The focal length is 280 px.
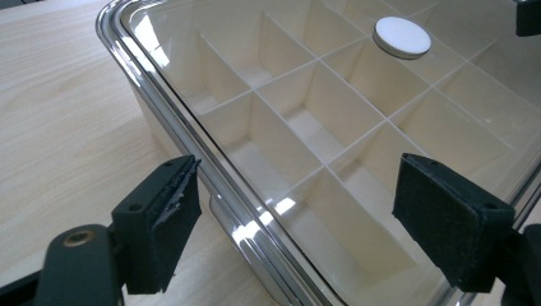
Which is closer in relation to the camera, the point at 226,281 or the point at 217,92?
the point at 226,281

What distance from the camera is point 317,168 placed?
0.146 metres

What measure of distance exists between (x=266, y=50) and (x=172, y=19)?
82 mm

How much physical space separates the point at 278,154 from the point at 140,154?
9.4 centimetres

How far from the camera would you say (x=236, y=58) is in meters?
0.227

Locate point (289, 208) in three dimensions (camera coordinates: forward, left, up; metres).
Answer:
(0.182, -0.012, -0.036)

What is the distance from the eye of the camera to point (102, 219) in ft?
0.536

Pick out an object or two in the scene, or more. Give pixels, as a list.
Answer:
- clear lid (356, 128)

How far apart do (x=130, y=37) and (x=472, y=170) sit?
24.1 cm

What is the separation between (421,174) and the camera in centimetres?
8.1

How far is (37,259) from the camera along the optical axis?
5.83 inches

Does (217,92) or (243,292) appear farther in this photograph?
(217,92)

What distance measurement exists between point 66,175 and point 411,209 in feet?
0.637

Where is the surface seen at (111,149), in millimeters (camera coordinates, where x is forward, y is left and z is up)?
(187, 108, 2)

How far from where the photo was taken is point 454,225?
69 millimetres

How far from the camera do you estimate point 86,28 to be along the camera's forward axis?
24.4 centimetres

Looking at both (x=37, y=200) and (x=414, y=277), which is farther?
(x=37, y=200)

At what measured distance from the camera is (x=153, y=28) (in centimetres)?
16.6
